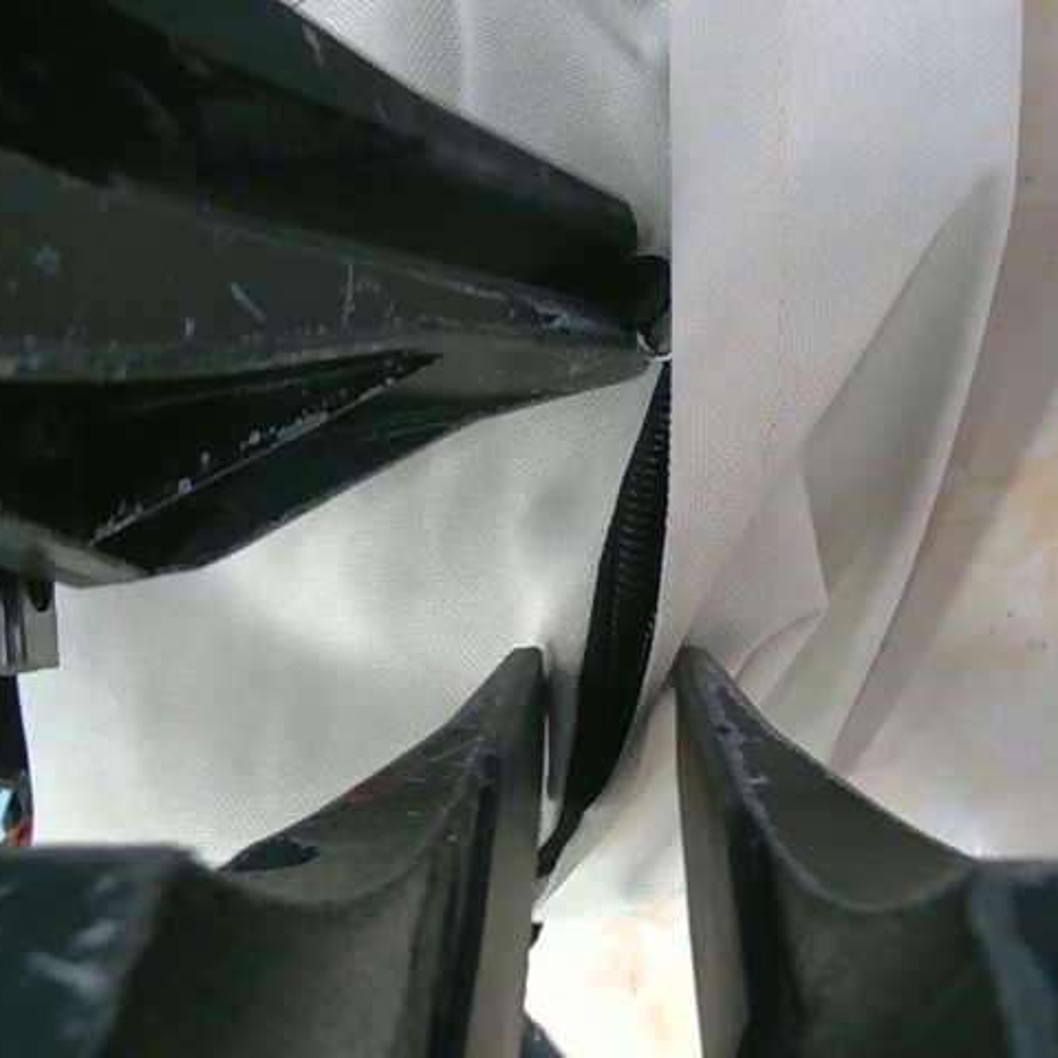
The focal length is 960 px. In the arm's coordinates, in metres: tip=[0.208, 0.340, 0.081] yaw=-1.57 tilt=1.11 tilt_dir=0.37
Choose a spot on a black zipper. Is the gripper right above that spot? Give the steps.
Black zipper: pixel (620, 638)
Spot straight below the gripper: (801, 663)
Error right in the picture ≈ 0.013 m (as if seen from straight overhead; perspective puts the point's pixel left of the landing spot)
Error up in the picture ≈ 0.004 m
Picture right, in the arm's axes = (cos(yaw), sin(yaw)) = (cos(-1.57), sin(-1.57)) = (0.001, -1.000)
Picture up, in the arm's axes = (-sin(yaw), cos(yaw)) = (1.000, 0.001)
Move = error right · picture right + error up · picture up = 0.013 · (0.001, -1.000) + 0.004 · (1.000, 0.001) = (0.004, -0.013) m
New position = tip + move = (0.208, 0.340) + (0.004, -0.013) = (0.212, 0.327) m
Distance to move = √(0.004² + (-0.013)²) = 0.014 m
Lined up (within 0.02 m)? 0.014 < 0.02, so yes
